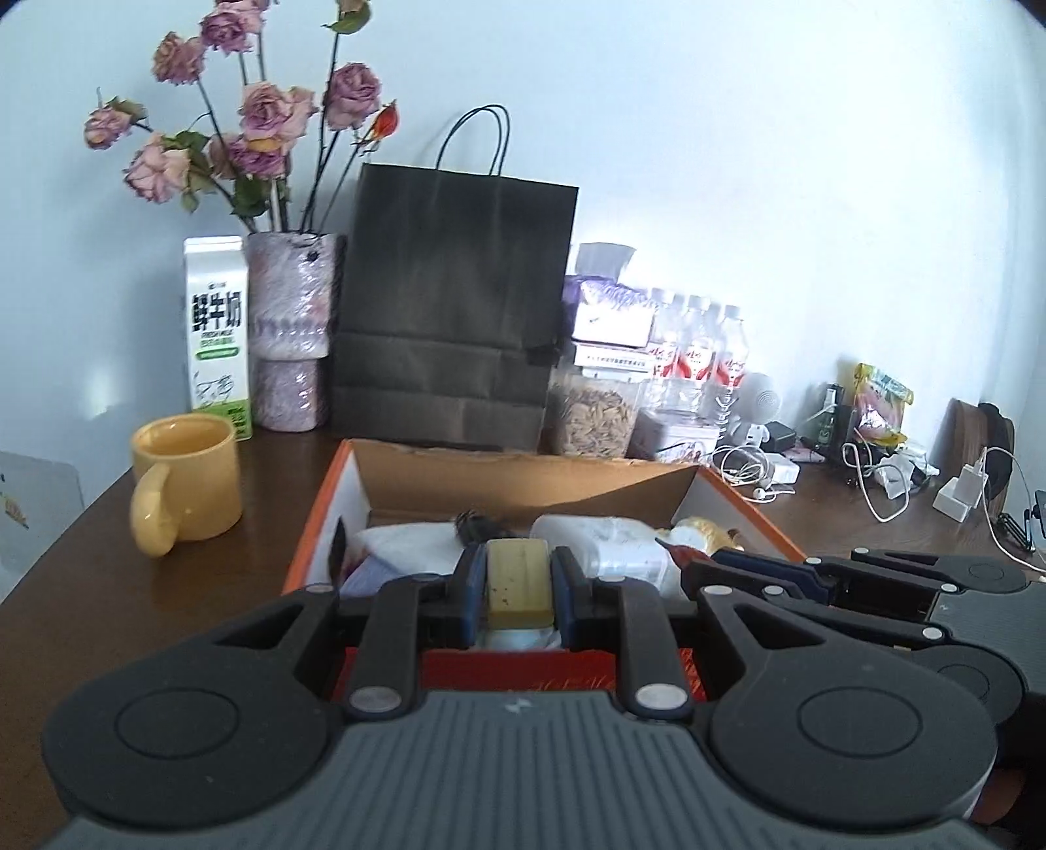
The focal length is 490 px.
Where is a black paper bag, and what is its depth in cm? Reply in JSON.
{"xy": [455, 263], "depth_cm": 52.5}
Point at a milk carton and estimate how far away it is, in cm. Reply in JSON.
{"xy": [216, 267], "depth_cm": 42.5}
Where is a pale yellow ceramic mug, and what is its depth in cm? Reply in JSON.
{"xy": [187, 464], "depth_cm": 30.0}
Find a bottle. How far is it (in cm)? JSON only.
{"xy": [731, 352], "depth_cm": 67.8}
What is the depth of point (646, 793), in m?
0.041
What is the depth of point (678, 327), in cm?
67.0
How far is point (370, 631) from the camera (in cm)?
7.6
